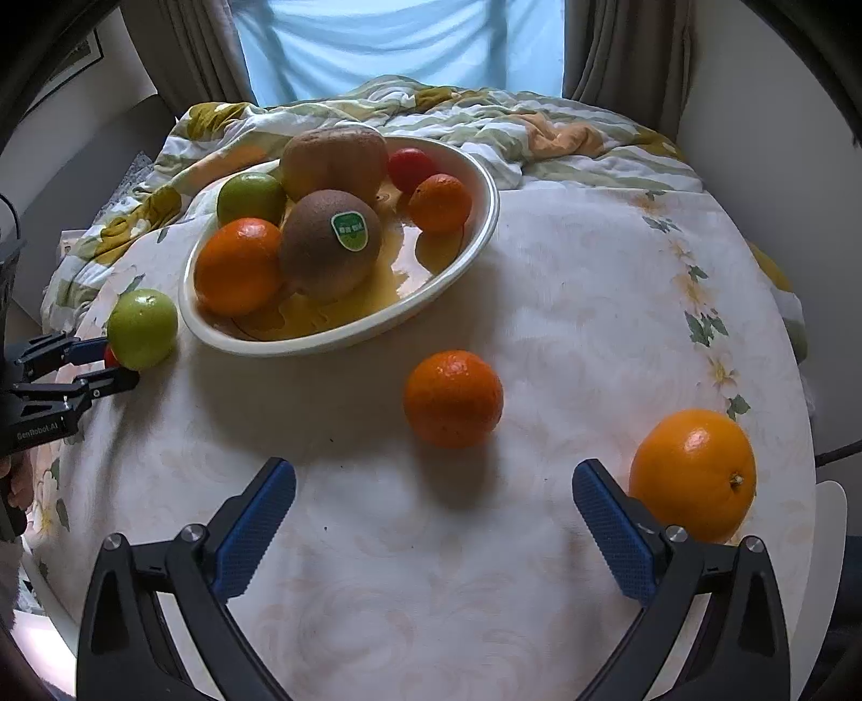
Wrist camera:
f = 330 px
If the tomato @ (411, 166) were pulled directly toward the green apple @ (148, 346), would it move to the left or right in the image?
1: left
2: right
Answer:
1
If the camera were pointing due south, would the tomato @ (411, 166) be east or west of the green apple?
1: east
2: west
Answer:
2
Suppose the image is rotated 180 degrees. Which of the tomato @ (411, 166) or the larger orange @ (453, 392) would end up nearer the bottom edge?
1: the larger orange
2: the tomato
Answer:
2
A graduated filter darkens the photo progressively toward its top edge. Which of the green apple or the tomato @ (411, 166) gets darkened more?
1: the green apple
2: the tomato
Answer:
2
